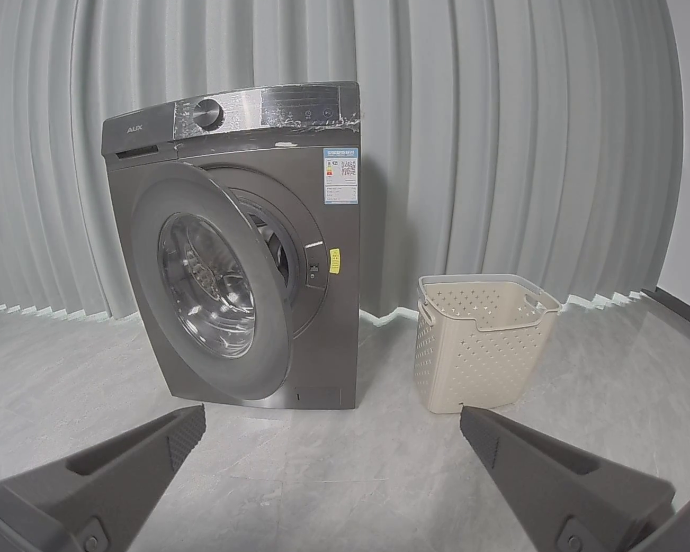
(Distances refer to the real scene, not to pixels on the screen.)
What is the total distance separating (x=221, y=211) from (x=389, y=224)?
2.782ft

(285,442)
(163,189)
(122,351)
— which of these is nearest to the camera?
(163,189)

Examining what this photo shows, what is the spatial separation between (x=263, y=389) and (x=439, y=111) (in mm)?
1117

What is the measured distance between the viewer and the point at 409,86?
944 mm

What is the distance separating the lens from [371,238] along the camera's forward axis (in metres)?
1.137

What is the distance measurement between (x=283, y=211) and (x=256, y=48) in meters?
0.811

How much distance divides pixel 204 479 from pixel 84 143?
4.668ft

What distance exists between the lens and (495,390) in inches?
28.92

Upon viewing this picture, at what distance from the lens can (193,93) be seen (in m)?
0.854

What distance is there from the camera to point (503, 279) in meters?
0.871

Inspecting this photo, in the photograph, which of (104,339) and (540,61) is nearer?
(540,61)

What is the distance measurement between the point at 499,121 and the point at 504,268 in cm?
67.2

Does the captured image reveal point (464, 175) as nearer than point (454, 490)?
No

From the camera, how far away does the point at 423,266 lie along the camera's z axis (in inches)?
48.12

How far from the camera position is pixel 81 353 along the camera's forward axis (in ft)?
2.966

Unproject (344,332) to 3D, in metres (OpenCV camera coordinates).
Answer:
(-0.001, 0.138, 0.663)

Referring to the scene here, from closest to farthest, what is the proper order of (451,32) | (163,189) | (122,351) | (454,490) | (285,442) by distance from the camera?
(163,189)
(454,490)
(285,442)
(451,32)
(122,351)

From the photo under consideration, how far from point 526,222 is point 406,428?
107.0 centimetres

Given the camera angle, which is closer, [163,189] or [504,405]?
[163,189]

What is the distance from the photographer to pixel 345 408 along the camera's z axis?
771mm

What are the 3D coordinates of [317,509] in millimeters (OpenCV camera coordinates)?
(-54, 531, 506)

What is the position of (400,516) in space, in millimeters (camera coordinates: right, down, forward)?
(133, 537, 489)

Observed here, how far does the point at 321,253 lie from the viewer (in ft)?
1.932
